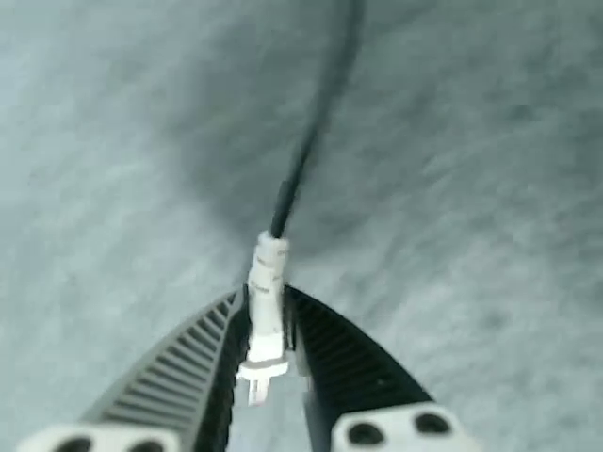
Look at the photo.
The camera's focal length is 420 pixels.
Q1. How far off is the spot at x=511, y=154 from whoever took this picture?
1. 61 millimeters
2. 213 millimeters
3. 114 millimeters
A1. 3. 114 millimeters

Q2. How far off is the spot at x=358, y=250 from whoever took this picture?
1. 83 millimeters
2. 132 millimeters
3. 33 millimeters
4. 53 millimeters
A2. 2. 132 millimeters

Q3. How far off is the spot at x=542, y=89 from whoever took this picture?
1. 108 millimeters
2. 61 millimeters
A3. 1. 108 millimeters

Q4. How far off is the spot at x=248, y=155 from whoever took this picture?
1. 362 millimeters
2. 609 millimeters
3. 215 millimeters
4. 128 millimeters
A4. 4. 128 millimeters

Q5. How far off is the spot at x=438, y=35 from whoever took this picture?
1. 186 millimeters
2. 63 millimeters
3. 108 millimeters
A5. 3. 108 millimeters

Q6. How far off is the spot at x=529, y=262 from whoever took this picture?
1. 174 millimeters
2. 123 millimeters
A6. 2. 123 millimeters

